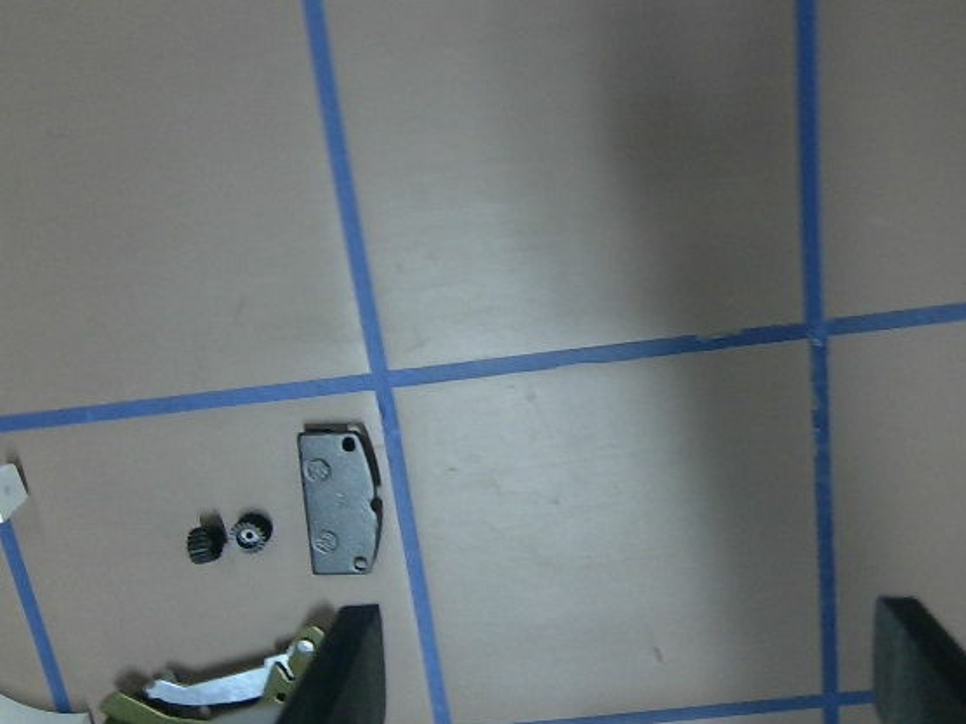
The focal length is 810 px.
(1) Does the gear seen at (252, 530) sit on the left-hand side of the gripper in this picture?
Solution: Yes.
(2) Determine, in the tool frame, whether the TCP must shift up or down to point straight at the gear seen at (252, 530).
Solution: Down.
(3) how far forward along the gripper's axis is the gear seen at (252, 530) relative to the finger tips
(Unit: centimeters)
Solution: 29.9 cm.
